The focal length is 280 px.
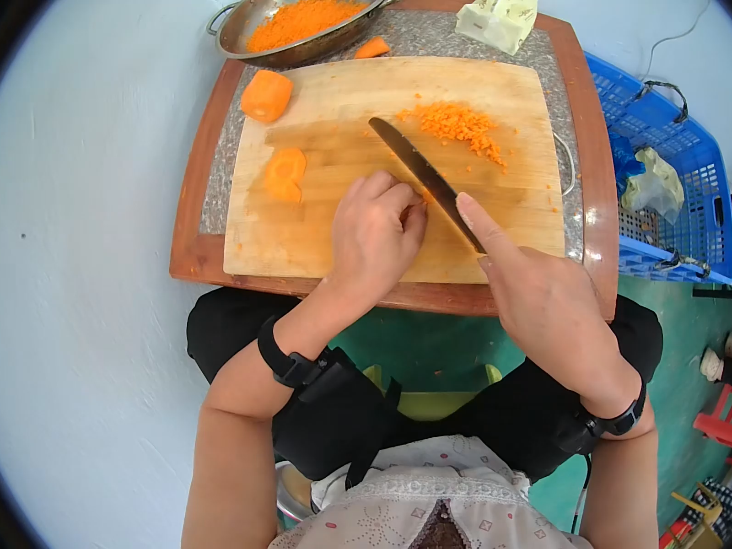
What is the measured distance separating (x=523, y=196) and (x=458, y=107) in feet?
0.39

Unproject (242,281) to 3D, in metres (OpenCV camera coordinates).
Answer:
(-0.148, 0.008, 0.316)

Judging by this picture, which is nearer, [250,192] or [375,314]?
[250,192]

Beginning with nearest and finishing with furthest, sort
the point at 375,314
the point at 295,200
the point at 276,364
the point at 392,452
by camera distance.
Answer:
the point at 276,364
the point at 295,200
the point at 392,452
the point at 375,314

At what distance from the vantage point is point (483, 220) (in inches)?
6.78

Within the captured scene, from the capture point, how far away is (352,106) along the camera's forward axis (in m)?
0.28

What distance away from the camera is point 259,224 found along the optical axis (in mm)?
293

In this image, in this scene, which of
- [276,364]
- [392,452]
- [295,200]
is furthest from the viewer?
[392,452]

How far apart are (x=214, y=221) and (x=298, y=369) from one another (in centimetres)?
22.0

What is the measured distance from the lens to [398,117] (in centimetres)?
26.6

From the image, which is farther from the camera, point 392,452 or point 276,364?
point 392,452

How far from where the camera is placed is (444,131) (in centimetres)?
25.6

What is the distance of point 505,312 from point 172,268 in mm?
410

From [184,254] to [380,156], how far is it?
0.948 feet

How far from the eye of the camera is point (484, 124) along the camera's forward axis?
0.812ft

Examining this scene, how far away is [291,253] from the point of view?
0.936 ft

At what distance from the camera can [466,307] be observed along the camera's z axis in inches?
10.84

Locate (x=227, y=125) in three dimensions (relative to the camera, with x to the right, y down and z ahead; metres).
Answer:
(-0.203, -0.212, 0.327)

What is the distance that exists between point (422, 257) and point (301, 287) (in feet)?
0.44

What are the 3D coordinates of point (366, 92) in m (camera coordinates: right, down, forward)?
(-0.002, -0.208, 0.275)

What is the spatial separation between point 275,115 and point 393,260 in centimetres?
22.0

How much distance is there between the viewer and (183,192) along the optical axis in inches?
13.27

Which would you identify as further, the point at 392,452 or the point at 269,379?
the point at 392,452
